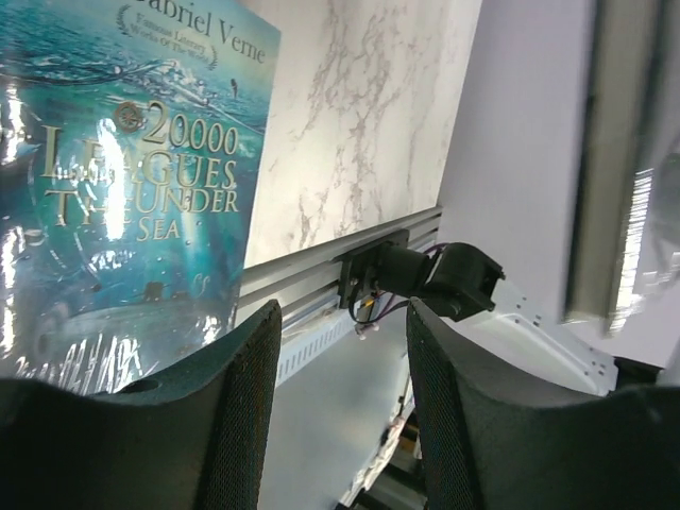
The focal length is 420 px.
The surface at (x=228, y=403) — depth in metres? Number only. 0.08
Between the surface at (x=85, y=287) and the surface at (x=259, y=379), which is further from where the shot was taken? surface at (x=85, y=287)
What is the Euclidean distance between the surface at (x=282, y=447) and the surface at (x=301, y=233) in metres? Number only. 0.25
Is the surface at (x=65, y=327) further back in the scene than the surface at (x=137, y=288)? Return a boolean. False
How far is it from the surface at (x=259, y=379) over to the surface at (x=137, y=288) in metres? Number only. 0.12
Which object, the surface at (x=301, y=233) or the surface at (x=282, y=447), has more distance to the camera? surface at (x=282, y=447)
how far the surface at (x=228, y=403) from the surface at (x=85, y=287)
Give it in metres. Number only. 0.13
